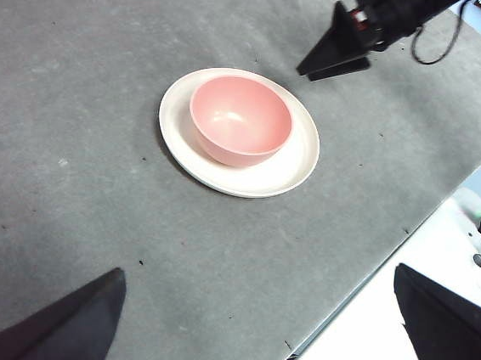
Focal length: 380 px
[request] What side-to-side motion aligns the claw with the plate at pixel (x=298, y=162) (mm)? No need to be exact.
[reply] Right 47 millimeters.
[request] Is the bowl at pixel (x=238, y=116) right of the gripper or left of it?
[reply] Left.
[request] Along the direction of approach, how far does the plate at pixel (x=298, y=162) lie ahead of the tips (mm)? No need to be exact.
[reply] 372 millimeters.
